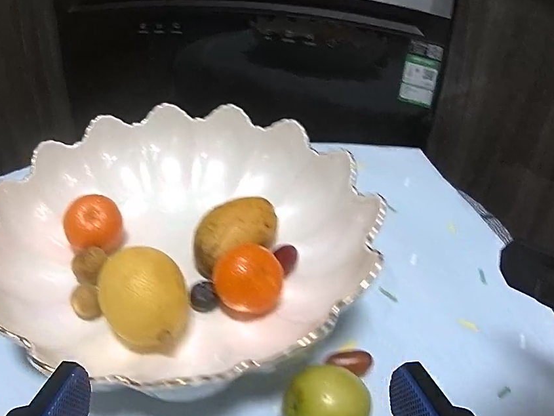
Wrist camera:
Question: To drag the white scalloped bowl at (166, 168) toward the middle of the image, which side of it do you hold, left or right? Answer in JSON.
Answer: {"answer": "right"}

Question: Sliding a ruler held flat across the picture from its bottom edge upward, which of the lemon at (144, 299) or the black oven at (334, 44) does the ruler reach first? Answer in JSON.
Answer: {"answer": "the lemon"}

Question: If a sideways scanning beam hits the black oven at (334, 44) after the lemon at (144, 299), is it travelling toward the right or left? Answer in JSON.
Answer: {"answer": "right"}

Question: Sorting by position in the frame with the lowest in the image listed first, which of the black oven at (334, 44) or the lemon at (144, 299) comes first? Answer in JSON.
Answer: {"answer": "the lemon"}

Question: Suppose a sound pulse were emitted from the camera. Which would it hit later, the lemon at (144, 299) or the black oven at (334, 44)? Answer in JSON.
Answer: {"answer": "the black oven"}

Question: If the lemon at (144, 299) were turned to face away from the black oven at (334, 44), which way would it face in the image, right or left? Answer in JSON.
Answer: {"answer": "left"}

